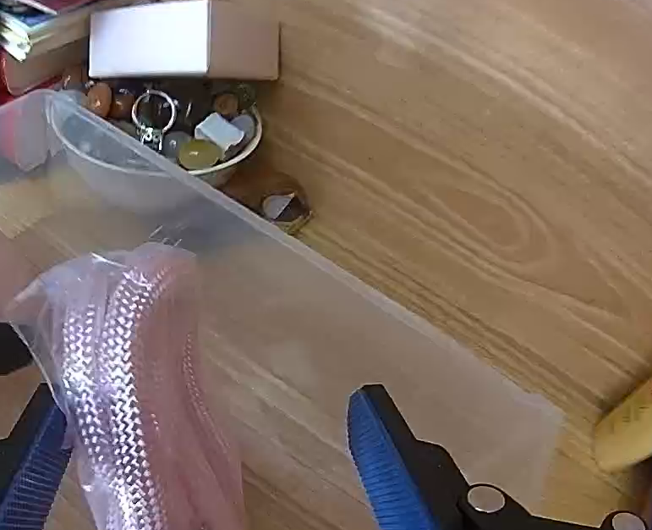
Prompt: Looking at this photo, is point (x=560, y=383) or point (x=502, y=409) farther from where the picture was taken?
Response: Point (x=560, y=383)

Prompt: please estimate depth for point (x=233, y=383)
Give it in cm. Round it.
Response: 23 centimetres

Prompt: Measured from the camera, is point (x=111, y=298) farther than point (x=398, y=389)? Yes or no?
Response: No

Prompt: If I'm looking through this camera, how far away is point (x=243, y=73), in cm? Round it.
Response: 24 centimetres

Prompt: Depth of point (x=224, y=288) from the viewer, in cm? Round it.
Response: 22 centimetres

